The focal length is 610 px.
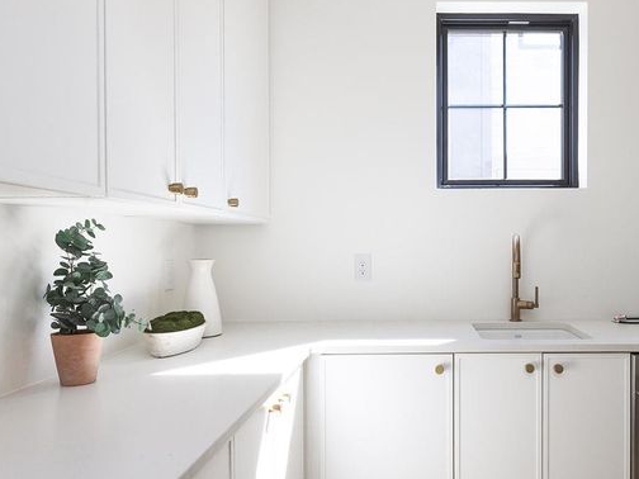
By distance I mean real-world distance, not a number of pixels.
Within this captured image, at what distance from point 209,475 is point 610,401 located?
1517 millimetres

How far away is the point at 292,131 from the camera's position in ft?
8.99

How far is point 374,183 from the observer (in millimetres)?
2702

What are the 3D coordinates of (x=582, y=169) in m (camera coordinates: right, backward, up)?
(1.19, -2.66, 0.32)

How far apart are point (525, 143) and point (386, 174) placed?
68 centimetres

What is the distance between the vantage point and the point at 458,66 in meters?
2.81

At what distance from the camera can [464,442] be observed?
6.76ft

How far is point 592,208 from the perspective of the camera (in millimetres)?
2608

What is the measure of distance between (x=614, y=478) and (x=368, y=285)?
124 cm

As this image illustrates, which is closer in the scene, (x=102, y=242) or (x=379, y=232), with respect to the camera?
(x=102, y=242)

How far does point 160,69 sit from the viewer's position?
1.59 m

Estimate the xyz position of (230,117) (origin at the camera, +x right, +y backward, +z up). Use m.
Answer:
(-0.30, -2.15, 0.42)

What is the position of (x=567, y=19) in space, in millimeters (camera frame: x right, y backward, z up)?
(1140, -2735, 1007)

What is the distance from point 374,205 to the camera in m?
2.70

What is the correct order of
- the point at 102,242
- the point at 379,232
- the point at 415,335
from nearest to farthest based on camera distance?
1. the point at 102,242
2. the point at 415,335
3. the point at 379,232

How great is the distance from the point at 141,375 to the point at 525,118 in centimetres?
204

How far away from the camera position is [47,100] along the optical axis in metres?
1.10

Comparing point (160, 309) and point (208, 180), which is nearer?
point (208, 180)

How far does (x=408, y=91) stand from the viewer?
2702 mm

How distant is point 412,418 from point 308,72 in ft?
5.13

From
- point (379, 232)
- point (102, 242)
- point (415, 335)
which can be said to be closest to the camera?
point (102, 242)

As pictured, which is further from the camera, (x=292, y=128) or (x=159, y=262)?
(x=292, y=128)

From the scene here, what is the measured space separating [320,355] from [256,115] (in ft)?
3.32
